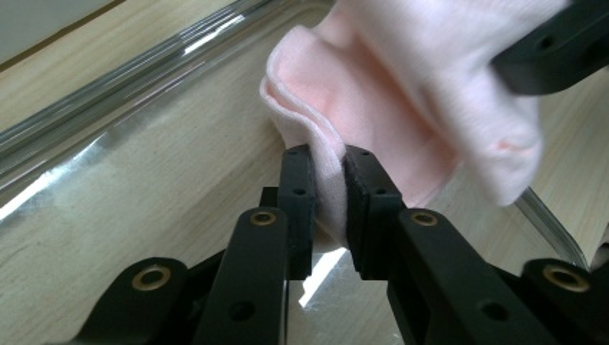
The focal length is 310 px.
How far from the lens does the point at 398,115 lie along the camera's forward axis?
0.345ft

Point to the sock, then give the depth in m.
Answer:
(388, 94), 0.104 m

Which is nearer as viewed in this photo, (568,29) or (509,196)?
(568,29)

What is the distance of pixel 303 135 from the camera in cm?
8.9

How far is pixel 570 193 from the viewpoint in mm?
162

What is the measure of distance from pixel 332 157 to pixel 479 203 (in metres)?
0.094

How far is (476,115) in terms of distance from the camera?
0.077m

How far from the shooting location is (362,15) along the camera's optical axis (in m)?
0.077

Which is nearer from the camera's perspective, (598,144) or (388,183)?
(388,183)

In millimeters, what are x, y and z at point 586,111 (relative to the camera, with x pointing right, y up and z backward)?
(164, 36, -180)

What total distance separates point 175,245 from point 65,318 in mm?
36

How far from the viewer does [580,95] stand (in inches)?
7.13

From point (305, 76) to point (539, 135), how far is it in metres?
0.071

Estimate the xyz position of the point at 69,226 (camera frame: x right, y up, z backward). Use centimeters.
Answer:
(-7.3, -1.7, -9.7)

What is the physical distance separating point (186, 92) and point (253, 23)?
0.042 meters

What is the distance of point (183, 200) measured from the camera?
10.7 centimetres

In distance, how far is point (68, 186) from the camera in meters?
0.099

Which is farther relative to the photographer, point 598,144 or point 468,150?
point 598,144
